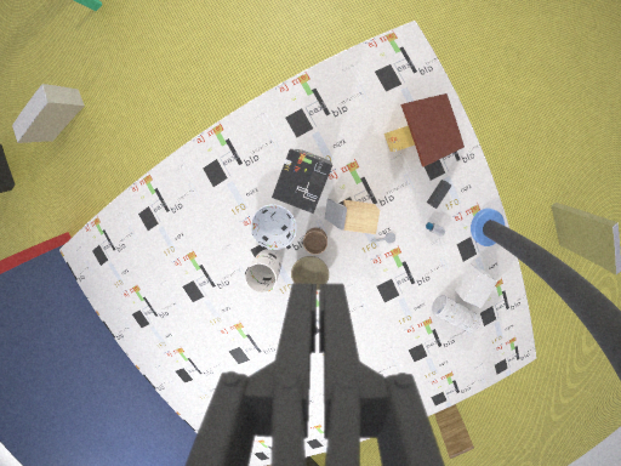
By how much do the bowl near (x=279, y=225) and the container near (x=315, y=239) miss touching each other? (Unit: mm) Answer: 21 millimetres
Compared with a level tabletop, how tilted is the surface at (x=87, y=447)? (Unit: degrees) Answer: 90 degrees
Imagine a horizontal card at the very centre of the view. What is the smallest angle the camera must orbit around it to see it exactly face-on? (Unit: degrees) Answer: 15 degrees
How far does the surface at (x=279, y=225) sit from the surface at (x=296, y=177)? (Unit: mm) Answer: 263 millimetres
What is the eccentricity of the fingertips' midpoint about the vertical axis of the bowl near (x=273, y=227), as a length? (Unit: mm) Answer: 144 millimetres
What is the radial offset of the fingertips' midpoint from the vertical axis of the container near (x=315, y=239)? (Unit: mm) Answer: 132 millimetres
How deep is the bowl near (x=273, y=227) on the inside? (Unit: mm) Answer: 37 millimetres
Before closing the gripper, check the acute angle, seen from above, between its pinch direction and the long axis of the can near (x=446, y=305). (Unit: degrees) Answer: 29 degrees
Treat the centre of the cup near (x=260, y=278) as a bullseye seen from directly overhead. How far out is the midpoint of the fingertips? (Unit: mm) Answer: 227 millimetres
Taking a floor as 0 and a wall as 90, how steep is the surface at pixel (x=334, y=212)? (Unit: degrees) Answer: 69 degrees
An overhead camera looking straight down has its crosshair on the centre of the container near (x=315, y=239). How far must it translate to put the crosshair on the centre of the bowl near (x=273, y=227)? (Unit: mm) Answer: 95 millimetres
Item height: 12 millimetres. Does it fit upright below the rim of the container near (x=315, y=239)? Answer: yes
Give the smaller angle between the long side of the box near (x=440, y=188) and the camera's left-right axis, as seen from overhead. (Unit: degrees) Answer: 58 degrees
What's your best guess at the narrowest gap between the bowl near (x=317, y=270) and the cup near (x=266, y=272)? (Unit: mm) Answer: 24 millimetres
